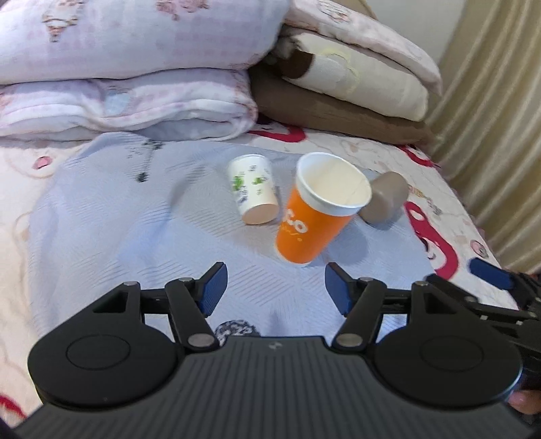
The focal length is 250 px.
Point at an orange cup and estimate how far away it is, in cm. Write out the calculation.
Pixel: (329, 191)
Endpoints: (311, 261), (340, 157)
Size in pixels = sqrt((340 - 311)**2 + (261 - 157)**2) = 108 px
Actual size ~ 13.5 cm
Distance = focal length * actual size / size in pixels = 250 * 13.5 / 108 = 31.2 cm
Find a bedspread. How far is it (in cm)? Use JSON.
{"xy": [442, 224], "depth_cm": 56.9}
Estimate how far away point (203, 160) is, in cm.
41.7
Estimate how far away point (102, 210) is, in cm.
29.6
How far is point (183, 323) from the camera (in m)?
0.068
